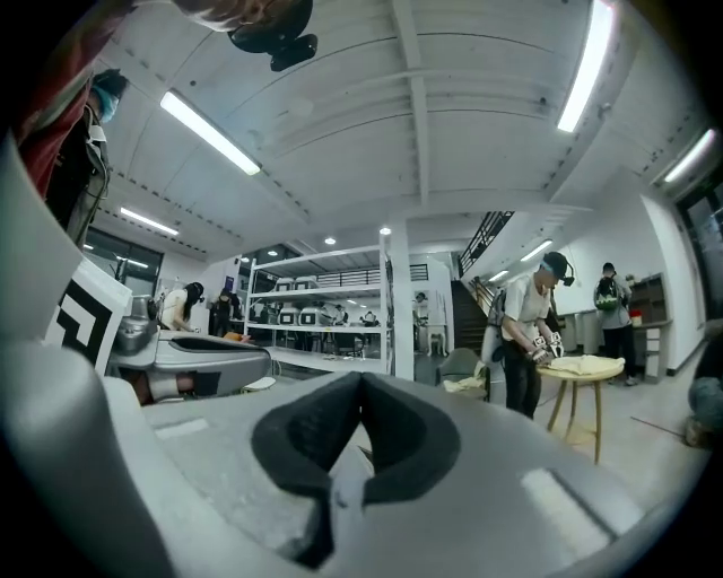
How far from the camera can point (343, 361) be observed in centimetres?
187.5

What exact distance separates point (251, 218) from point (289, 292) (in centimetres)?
178.8

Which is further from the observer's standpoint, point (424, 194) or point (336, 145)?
point (424, 194)

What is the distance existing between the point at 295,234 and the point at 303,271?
1031 mm

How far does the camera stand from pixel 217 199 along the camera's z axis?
6.543 ft

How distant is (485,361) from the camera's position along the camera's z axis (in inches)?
53.30

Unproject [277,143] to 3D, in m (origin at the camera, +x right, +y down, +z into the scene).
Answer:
(-0.916, -1.573, 1.384)

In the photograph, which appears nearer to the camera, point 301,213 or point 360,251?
point 360,251

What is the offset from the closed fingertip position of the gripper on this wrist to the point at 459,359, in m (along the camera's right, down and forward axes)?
(1.017, 0.679, 1.456)

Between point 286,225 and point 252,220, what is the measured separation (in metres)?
0.634

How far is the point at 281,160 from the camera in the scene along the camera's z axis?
1.612 metres

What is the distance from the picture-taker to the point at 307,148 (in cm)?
150.0

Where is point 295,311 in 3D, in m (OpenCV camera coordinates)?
(-0.868, 0.279, 2.109)

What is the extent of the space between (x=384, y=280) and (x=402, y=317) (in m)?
0.600

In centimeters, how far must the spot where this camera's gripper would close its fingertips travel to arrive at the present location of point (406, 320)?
195.8

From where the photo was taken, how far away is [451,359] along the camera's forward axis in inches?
62.51

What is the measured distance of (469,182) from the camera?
1879mm

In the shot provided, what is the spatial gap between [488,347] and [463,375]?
1.304ft

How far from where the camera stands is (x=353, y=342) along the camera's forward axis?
2391mm

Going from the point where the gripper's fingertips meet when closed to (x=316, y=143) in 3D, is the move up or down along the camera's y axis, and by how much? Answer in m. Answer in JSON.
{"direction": "up", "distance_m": 1.612}

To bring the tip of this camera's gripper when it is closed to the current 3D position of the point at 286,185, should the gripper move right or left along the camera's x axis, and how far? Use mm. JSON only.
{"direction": "left", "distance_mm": 1035}

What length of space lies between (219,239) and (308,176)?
109.82 inches

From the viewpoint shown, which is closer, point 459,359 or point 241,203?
point 459,359

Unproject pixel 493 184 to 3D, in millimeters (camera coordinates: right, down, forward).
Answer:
(1846, -1486, 1823)

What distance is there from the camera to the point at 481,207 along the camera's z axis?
1974 mm
